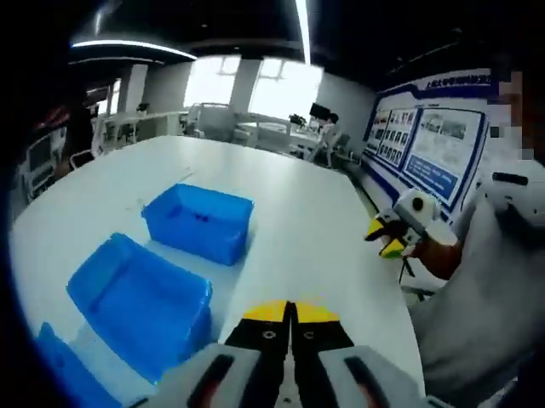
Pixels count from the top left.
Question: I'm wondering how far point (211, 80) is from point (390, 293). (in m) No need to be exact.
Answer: That's roughly 5.1 meters.

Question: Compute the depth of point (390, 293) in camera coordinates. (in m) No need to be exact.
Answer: Looks like 0.3 meters.

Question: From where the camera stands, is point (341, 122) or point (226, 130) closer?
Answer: That would be point (226, 130).

